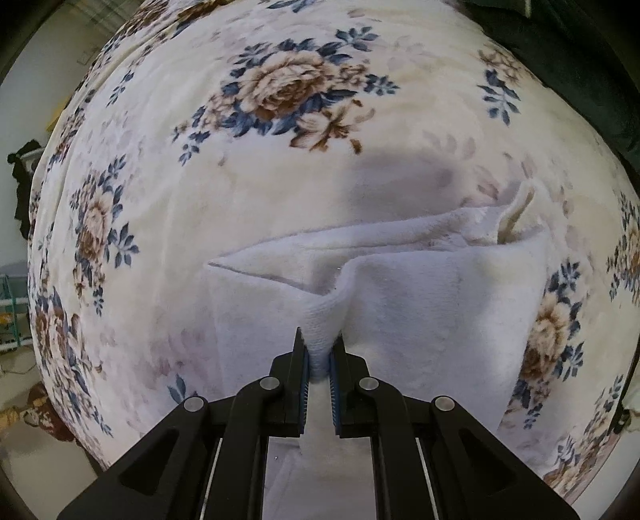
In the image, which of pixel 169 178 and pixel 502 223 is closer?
pixel 502 223

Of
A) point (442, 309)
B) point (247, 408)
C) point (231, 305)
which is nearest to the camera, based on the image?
point (247, 408)

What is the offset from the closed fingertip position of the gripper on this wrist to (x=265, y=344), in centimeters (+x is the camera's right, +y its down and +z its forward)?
(-3.8, 1.6, 4.8)

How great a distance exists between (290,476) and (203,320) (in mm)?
178

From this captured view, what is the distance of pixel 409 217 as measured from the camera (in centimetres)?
18.6

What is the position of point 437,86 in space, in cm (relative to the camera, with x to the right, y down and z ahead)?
(12.3, -18.9, 17.4)

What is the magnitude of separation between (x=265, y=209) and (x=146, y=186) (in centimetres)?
15.3

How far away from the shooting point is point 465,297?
0.462ft

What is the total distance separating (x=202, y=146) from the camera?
21.8 cm

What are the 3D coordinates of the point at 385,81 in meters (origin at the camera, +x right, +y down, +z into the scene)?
(0.069, -0.192, 0.186)

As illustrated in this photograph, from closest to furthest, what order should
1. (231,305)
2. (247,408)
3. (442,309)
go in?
(247,408)
(442,309)
(231,305)

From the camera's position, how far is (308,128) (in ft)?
0.66

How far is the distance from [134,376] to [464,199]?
38.3 cm

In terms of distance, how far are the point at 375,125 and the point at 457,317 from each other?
174 millimetres

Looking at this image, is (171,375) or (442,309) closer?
(442,309)

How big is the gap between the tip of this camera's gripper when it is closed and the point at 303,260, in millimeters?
81

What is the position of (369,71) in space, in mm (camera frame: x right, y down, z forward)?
(55, -208, 188)

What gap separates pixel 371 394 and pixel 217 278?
6.94 inches

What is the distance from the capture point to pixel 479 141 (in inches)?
6.72

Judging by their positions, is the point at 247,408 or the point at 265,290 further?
the point at 265,290

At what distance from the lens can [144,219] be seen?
0.22m

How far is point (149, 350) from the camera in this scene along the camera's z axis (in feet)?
0.70

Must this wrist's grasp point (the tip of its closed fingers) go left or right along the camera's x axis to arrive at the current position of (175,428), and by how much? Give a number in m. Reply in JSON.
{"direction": "left", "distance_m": 0.038}

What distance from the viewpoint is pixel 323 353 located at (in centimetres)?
9.7

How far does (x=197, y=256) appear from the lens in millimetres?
213

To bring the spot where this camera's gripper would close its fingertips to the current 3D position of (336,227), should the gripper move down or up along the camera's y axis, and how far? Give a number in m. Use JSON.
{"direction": "up", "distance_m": 0.074}

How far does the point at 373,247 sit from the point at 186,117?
0.26 meters
